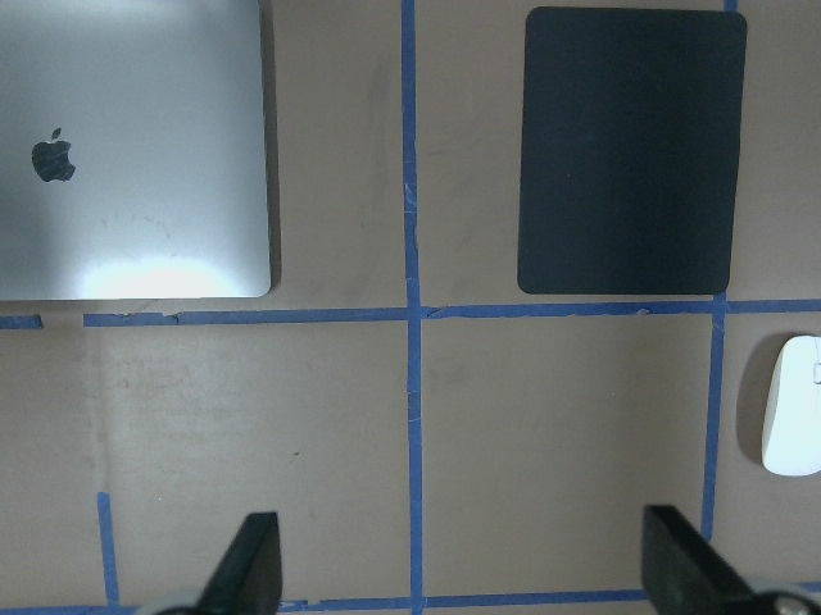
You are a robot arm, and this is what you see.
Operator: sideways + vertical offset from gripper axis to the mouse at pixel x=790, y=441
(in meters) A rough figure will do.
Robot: right 0.28 meters; down 0.08 meters
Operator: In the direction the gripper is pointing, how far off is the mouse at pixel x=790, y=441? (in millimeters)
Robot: 298 millimeters
